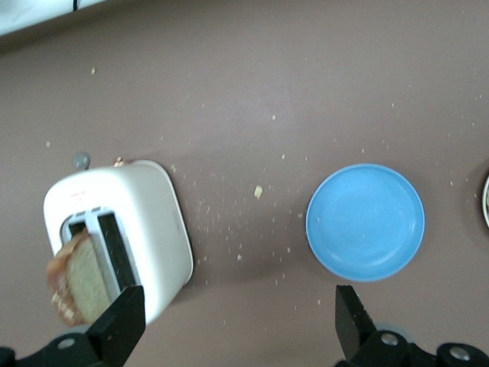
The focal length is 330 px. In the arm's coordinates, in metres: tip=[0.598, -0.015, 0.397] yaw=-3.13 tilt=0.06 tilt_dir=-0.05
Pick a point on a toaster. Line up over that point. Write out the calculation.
Toaster: pixel (124, 203)
Spot straight below the gripper: (270, 185)
Error right in the image ≈ -0.186 m
Error up in the image ≈ 0.000 m
Image right, in the arm's axes = (cos(yaw), sin(yaw)) = (cos(-3.13), sin(-3.13)) = (-1.000, -0.012)
Image up, in the arm's axes = (-sin(yaw), cos(yaw)) = (0.012, -1.000)
Move = error right * image right + error up * image up = -0.186 * (-1.000, -0.012) + 0.000 * (0.012, -1.000) = (0.186, 0.002) m
Target = tip + move = (0.598, -0.015) + (0.186, 0.002) = (0.784, -0.013) m
Distance to move = sqrt(0.186^2 + 0.002^2) = 0.186 m
Lined up to begin with (within 0.02 m)? 0.186 >= 0.02, so no
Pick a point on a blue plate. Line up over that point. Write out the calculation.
Blue plate: pixel (365, 212)
Spot straight below the gripper: (270, 185)
Error right in the image ≈ 0.164 m
Error up in the image ≈ -0.049 m
Image right, in the arm's axes = (cos(yaw), sin(yaw)) = (cos(-3.13), sin(-3.13)) = (-1.000, -0.012)
Image up, in the arm's axes = (-sin(yaw), cos(yaw)) = (0.012, -1.000)
Move = error right * image right + error up * image up = 0.164 * (-1.000, -0.012) + (-0.049) * (0.012, -1.000) = (-0.165, 0.047) m
Target = tip + move = (0.598, -0.015) + (-0.165, 0.047) = (0.433, 0.032) m
Distance to move = sqrt((-0.165)^2 + 0.047^2) = 0.172 m
Lined up to begin with (within 0.02 m)? 0.172 >= 0.02, so no
